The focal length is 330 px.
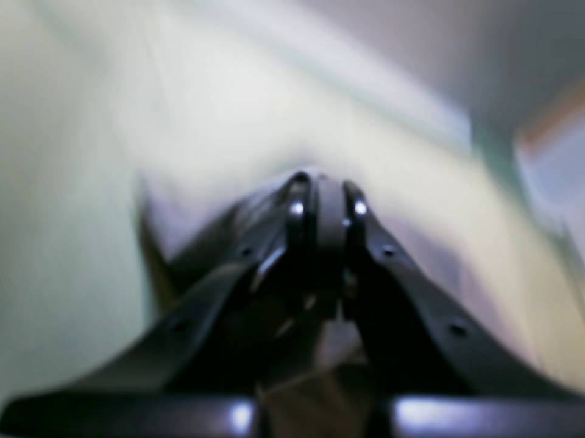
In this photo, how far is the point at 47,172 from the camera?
0.858 ft

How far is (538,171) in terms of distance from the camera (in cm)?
62.0

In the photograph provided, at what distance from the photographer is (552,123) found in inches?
22.25

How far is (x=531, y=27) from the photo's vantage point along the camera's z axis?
1.498 feet

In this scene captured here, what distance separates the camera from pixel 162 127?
1.080ft

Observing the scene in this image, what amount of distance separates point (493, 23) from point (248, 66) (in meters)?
0.361

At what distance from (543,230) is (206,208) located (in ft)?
1.863

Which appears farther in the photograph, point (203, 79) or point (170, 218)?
point (203, 79)

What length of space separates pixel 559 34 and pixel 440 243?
0.372 metres

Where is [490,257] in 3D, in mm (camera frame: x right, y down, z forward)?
(274, 54, 437)

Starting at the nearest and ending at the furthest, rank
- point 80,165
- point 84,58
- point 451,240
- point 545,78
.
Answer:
point 80,165
point 84,58
point 451,240
point 545,78

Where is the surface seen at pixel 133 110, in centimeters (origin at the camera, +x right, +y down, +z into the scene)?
(-15.0, -10.3, 32.7)

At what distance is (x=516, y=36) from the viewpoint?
1.539 ft

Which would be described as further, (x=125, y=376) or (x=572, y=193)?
(x=572, y=193)

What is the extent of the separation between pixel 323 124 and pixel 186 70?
176 millimetres

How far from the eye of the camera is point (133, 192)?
11.02 inches

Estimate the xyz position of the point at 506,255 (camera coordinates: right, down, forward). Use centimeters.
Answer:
(31.0, 5.3, 45.5)

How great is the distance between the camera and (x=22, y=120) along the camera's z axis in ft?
0.907

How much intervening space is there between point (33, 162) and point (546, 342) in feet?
1.831

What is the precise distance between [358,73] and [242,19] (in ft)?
0.654

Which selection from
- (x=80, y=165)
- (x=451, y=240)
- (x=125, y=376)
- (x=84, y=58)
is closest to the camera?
(x=125, y=376)

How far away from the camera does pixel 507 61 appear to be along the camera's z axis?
498 mm

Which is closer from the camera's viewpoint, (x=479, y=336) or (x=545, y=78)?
(x=479, y=336)
